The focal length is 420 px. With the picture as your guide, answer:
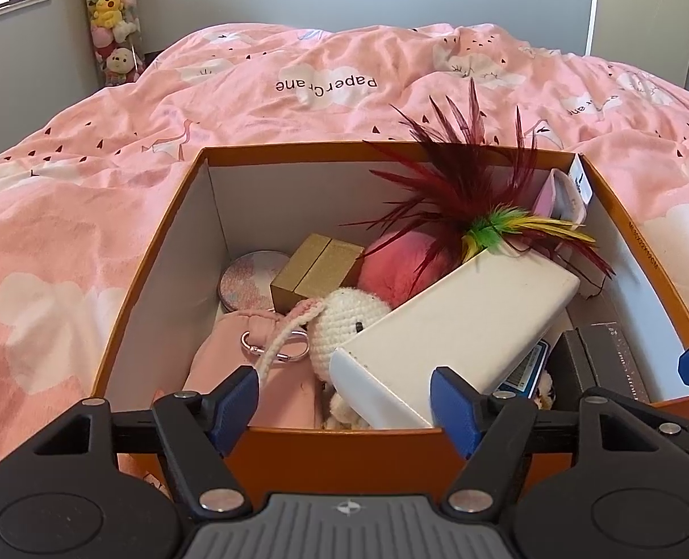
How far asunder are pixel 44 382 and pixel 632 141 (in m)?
0.697

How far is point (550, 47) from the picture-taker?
1.795 m

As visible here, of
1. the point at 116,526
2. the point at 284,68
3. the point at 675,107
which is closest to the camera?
the point at 116,526

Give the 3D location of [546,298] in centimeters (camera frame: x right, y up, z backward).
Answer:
(11.5, -1.1, -22.3)

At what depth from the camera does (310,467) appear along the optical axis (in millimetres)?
156

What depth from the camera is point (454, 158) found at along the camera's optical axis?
0.966 feet

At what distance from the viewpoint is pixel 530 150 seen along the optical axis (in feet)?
0.958

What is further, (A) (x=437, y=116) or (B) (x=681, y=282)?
(A) (x=437, y=116)

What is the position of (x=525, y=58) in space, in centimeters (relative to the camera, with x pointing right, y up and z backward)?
(44.7, 54.7, -88.2)

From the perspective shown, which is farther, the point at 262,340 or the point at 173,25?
the point at 173,25

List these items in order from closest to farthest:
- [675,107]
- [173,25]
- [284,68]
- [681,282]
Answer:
[681,282] → [284,68] → [675,107] → [173,25]

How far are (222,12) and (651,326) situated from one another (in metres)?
2.249

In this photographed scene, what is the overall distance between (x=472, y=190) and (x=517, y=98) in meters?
0.557

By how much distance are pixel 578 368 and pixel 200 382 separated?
211 mm

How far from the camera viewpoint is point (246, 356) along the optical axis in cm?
24.8

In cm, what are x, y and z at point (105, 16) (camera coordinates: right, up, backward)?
(-118.0, 129.2, -154.8)

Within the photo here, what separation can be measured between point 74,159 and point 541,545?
0.590 meters

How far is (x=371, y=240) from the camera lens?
35.3 centimetres

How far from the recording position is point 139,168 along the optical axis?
464 mm

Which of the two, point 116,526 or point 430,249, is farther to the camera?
point 430,249

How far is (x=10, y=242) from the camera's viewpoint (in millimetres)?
274

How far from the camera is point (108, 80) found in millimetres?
1788

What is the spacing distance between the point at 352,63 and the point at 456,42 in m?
0.329
